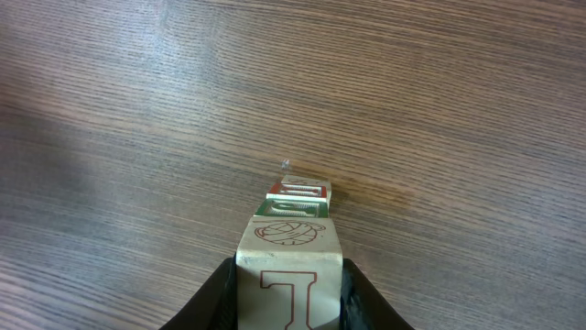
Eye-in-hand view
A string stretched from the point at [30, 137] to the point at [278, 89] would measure 19.2 cm.
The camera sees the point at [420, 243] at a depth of 20.0 cm.
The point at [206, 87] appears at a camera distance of 20.3 cm.
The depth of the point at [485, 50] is 18.2 cm.
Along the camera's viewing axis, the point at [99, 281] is 23.0 cm out.
